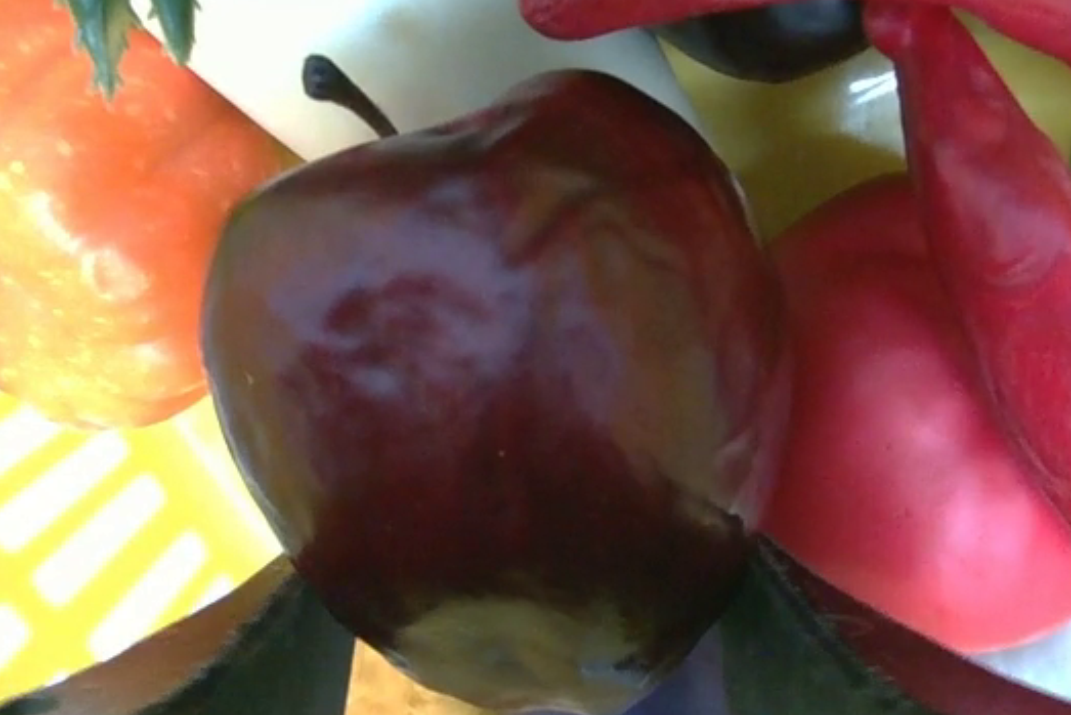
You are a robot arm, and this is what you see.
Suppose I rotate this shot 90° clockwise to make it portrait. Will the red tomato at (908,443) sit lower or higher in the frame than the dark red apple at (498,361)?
lower
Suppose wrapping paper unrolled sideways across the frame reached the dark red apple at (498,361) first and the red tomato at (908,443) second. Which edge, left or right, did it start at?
left
